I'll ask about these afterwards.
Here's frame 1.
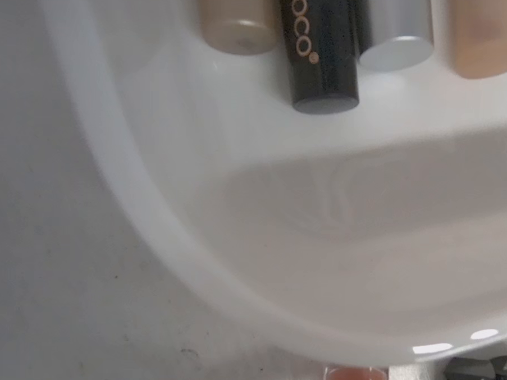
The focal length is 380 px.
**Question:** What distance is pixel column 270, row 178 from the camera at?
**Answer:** ~0.130 m.

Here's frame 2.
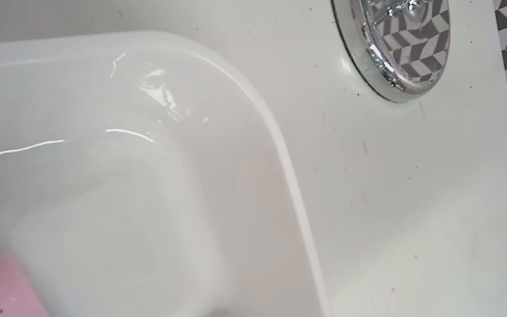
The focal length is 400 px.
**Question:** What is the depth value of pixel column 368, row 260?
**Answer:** ~0.304 m.

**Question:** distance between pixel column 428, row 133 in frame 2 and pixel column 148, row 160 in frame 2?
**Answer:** ~0.290 m.

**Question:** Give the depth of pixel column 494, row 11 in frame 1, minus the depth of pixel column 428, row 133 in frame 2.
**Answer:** -0.268 m.

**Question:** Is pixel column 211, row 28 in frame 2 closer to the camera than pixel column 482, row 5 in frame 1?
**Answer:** No.

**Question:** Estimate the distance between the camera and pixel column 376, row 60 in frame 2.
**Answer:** ~0.315 m.

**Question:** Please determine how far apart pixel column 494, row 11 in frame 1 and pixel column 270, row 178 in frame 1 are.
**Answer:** ~0.089 m.

